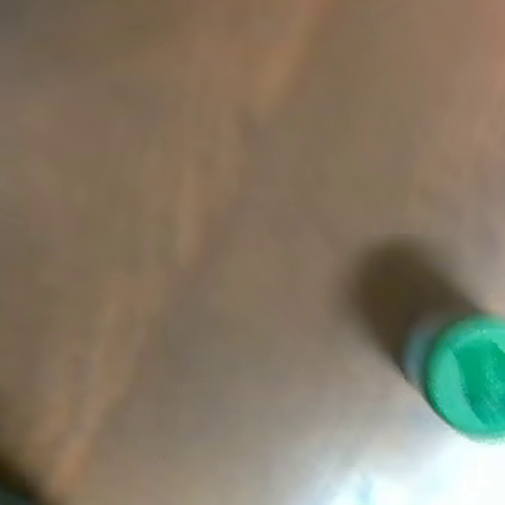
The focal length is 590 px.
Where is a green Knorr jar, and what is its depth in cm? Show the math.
Location: (480, 367)
Opposite edges: (479, 316), (479, 440)
Apparent size = 440 − 316 = 124 px
Physical size ≈ 6.6 cm
Distance from the camera = focal length × physical size / apparent size = 590 × 6.6 / 124 = 31.4 cm
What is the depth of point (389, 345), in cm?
40.3
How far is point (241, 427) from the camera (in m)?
0.42
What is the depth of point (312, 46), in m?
0.39
